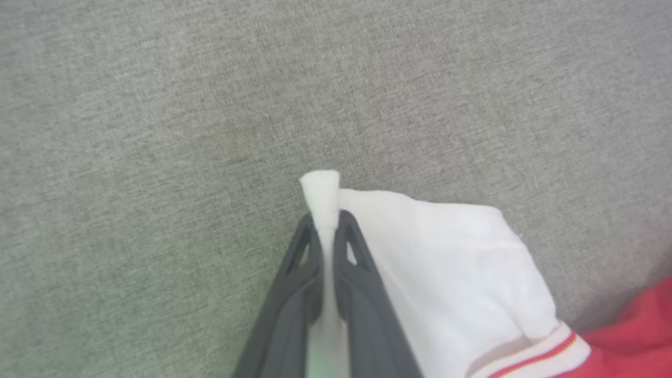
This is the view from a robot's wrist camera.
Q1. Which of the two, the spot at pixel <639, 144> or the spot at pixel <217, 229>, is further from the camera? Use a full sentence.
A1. Between the spot at pixel <639, 144> and the spot at pixel <217, 229>, the more distant from the lens is the spot at pixel <639, 144>.

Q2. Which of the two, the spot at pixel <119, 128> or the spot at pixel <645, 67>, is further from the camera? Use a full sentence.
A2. Between the spot at pixel <119, 128> and the spot at pixel <645, 67>, the more distant from the lens is the spot at pixel <645, 67>.

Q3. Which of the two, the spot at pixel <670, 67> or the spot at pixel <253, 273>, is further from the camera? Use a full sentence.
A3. Between the spot at pixel <670, 67> and the spot at pixel <253, 273>, the more distant from the lens is the spot at pixel <670, 67>.

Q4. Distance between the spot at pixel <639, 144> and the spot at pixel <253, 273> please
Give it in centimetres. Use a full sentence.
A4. The vector from the spot at pixel <639, 144> to the spot at pixel <253, 273> has a length of 18.5 cm.

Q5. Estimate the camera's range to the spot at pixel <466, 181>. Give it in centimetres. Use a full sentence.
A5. From the viewpoint of this photo, the spot at pixel <466, 181> is 13.8 cm away.

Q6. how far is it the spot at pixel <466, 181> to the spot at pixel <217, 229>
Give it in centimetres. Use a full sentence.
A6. The vector from the spot at pixel <466, 181> to the spot at pixel <217, 229> has a length of 10.1 cm.

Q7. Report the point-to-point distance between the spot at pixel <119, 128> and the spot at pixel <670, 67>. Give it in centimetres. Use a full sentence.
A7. A straight line from the spot at pixel <119, 128> to the spot at pixel <670, 67> would be 25.6 cm long.

